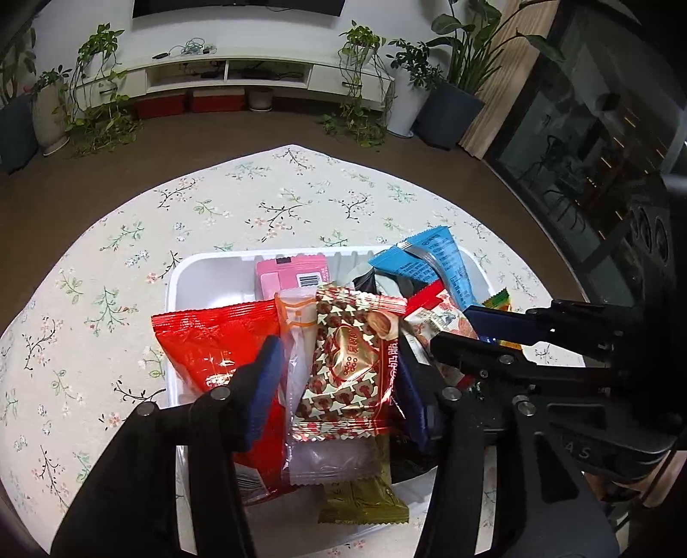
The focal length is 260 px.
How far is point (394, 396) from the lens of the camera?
98mm

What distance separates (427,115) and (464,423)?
2.158m

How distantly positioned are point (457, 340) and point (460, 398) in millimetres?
58

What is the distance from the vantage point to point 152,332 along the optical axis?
153mm

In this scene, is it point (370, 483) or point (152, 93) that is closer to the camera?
point (370, 483)

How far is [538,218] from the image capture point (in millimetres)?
1853

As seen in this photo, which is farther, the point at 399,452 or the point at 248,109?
the point at 248,109

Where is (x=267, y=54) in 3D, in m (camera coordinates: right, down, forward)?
(-0.397, -1.305, 1.117)

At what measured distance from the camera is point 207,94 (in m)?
1.216

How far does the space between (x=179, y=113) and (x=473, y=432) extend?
190.5 cm

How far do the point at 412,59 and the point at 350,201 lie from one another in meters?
1.775

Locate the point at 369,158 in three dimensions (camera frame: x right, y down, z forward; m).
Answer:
(0.194, -0.665, 1.388)

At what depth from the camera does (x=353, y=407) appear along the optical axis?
97 mm

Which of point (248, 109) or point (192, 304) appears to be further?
point (248, 109)

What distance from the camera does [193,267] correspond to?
0.528ft

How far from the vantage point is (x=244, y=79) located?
1190 millimetres

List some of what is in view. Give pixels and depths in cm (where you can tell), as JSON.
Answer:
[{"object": "clear wrapper", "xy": [296, 344]}, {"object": "white tray", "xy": [206, 266], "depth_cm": 16.7}, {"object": "floral tablecloth", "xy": [275, 198], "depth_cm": 26.7}, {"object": "brown-gold star packet", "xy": [350, 361], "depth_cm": 10.8}]

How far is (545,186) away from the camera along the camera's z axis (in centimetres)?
185.6
